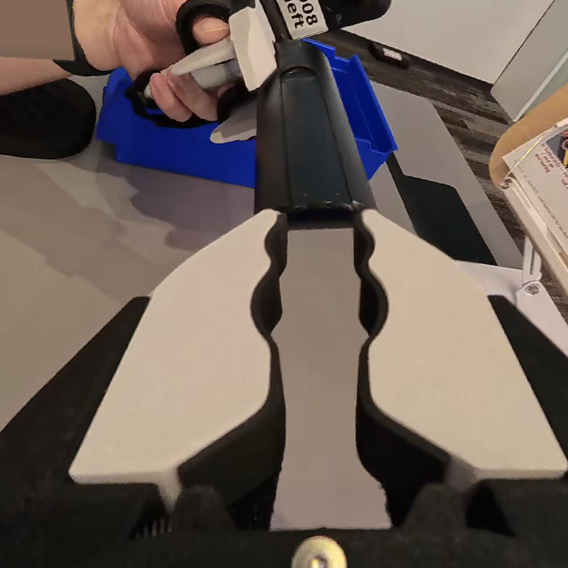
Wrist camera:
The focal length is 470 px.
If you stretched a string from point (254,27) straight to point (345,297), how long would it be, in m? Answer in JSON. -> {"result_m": 0.287}
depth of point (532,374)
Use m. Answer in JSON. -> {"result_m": 0.076}
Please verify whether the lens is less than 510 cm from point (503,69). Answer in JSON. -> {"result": true}
